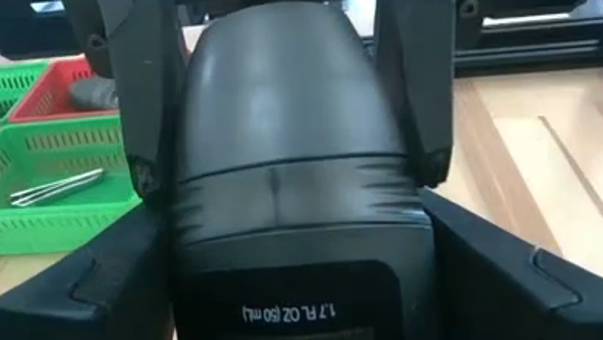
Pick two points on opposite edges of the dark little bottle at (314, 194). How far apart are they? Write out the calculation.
Physical size ≈ 3.8 cm
Edge pixels: (175, 194), (417, 194)
Size in the image = 417 - 175 = 242 px
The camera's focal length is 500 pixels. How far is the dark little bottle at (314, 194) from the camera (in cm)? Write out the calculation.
Depth = focal length × physical size / size in the image = 500 × 3.8 / 242 = 7.9 cm
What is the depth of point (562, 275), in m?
0.07
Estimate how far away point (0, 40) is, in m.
0.16
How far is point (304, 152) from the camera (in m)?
0.07
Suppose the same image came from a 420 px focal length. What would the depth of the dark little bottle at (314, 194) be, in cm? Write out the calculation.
Depth = focal length × physical size / size in the image = 420 × 3.8 / 242 = 6.6 cm
